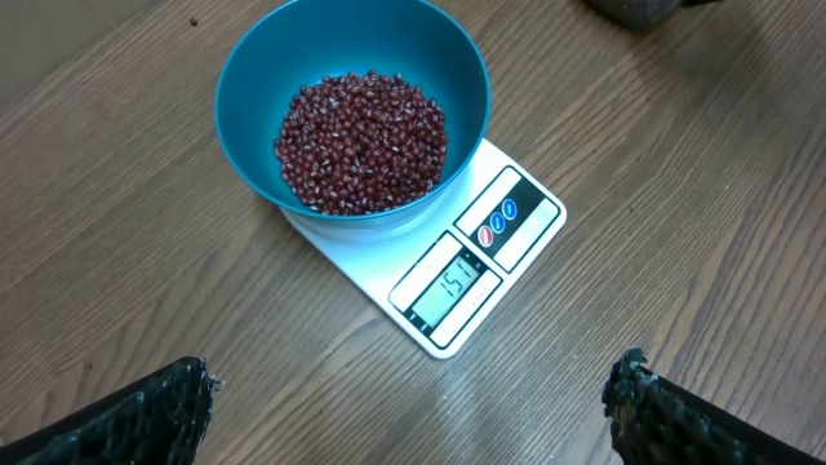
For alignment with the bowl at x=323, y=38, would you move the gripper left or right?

left

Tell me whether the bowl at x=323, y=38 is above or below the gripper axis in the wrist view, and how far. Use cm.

up: 6.6 cm

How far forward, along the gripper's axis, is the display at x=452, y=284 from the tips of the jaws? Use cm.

18.3 cm

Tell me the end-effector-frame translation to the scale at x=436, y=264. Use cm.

right: 1.3 cm / down: 8.1 cm / forward: 19.2 cm

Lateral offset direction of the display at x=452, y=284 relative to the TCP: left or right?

right

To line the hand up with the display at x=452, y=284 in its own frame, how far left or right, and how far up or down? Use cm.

right: 2.4 cm / down: 9.3 cm

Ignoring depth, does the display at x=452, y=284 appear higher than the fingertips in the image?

yes

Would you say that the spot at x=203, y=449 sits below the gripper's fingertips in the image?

yes

